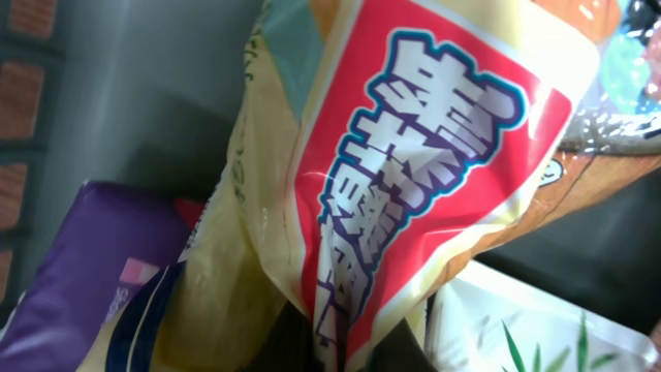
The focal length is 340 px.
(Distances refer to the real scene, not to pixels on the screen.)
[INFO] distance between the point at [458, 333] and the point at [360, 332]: 65 mm
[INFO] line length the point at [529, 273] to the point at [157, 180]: 157 mm
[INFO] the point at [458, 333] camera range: 115 mm
